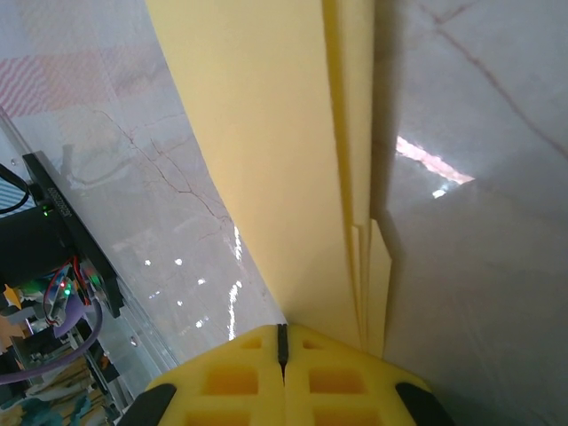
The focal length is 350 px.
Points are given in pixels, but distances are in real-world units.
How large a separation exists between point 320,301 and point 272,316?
29mm

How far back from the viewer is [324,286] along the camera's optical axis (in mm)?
72

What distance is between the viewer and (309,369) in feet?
0.225

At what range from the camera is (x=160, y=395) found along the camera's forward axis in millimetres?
60

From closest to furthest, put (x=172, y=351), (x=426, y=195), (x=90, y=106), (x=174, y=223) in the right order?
(x=426, y=195), (x=174, y=223), (x=90, y=106), (x=172, y=351)

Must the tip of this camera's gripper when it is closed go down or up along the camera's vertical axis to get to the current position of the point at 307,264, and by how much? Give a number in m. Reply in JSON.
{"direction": "up", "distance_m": 0.024}

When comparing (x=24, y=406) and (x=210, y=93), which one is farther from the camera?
(x=24, y=406)

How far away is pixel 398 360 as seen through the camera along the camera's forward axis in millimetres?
68

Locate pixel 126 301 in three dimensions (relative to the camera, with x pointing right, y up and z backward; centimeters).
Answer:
(-12.8, -7.3, -28.9)

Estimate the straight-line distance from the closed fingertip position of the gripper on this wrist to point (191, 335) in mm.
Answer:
98

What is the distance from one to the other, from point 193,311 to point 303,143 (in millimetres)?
120

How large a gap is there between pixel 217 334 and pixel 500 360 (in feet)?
0.368

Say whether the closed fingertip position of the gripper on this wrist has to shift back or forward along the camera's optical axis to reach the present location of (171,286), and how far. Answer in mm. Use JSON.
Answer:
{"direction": "forward", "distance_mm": 74}

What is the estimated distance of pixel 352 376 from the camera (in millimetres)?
68

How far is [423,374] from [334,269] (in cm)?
2.5

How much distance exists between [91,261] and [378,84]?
11.44 inches

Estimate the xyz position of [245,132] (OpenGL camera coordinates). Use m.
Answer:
(-0.007, 0.016, -0.069)

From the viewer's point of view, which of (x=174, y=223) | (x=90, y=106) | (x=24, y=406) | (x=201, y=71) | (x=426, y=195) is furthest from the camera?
(x=24, y=406)

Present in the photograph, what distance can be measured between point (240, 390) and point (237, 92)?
59 millimetres

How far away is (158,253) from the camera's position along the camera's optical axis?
16.1 centimetres

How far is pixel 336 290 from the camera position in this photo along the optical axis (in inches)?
2.75

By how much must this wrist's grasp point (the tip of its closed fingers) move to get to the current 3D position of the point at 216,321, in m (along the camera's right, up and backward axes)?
(-0.027, -0.008, -0.046)

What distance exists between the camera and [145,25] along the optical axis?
88 millimetres

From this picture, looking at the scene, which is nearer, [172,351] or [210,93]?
[210,93]

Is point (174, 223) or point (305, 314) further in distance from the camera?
point (174, 223)

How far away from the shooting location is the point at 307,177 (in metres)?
0.061

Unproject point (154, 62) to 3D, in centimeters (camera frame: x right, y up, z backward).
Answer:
(-3.3, 4.0, -9.2)
